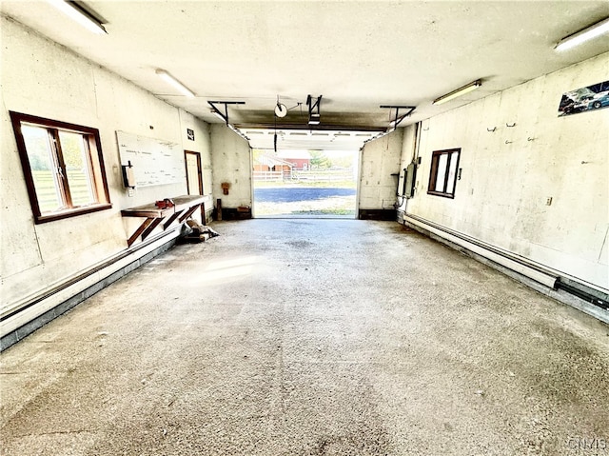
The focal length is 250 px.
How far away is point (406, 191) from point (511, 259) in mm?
4104

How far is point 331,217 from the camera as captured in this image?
8.70 m

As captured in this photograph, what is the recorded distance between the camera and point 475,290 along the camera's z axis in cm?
355

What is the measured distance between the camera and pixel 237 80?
3.96 meters

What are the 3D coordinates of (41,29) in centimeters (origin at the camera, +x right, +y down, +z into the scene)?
(-271, -204, 256)

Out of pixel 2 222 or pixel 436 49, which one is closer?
pixel 2 222

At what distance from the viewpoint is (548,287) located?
3.45m

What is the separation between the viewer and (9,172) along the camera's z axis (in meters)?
2.37

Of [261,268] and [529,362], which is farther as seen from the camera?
[261,268]

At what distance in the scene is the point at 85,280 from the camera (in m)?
3.14

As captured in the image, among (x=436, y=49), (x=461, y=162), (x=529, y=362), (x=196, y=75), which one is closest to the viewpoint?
(x=529, y=362)

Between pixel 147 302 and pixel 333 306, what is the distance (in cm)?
232

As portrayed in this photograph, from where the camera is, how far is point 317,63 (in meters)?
3.26

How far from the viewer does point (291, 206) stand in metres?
11.1

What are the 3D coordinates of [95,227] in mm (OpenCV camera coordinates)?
(-2876, -13, 3424)

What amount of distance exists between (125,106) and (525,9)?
5.13m

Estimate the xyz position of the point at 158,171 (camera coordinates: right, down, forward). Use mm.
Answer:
(-2907, -1117, 4949)

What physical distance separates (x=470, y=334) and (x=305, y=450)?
2.06 m

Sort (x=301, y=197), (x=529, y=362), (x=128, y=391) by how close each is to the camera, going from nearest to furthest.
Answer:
(x=128, y=391)
(x=529, y=362)
(x=301, y=197)

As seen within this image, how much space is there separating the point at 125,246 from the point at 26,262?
151 centimetres

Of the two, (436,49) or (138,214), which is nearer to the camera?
(436,49)

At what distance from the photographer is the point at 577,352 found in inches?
92.4

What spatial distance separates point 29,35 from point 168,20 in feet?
5.03
